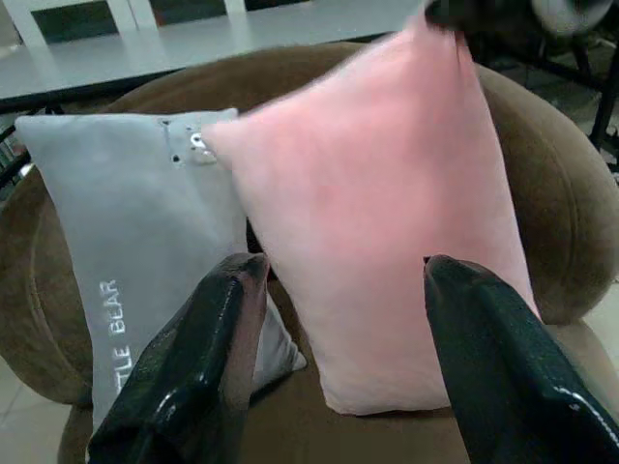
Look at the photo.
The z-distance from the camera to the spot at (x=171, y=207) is 47.8 cm.
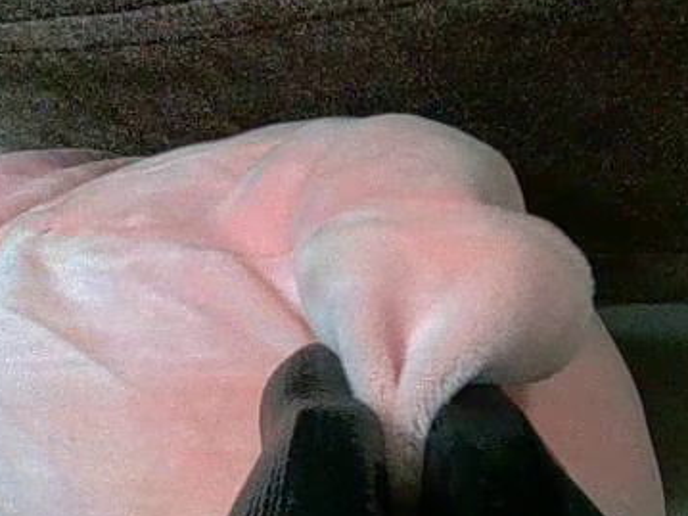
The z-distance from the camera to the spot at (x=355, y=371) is 8.2 cm.
